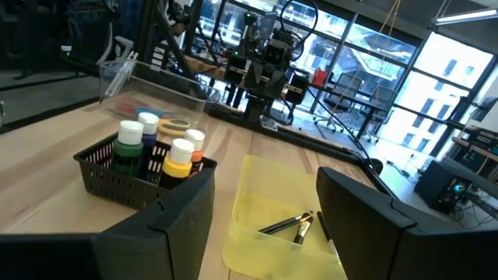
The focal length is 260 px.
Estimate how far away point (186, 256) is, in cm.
7.0
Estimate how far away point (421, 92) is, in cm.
415.1
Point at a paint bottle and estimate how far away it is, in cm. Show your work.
Position in the image: (128, 145)
Edge pixels: (114, 145), (141, 149)
Apparent size = √((141 - 114)² + (149 - 145)²) = 27 px
Physical size ≈ 3.1 cm
Distance = focal length × physical size / apparent size = 260 × 3.1 / 27 = 29.9 cm
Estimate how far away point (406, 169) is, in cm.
401.4
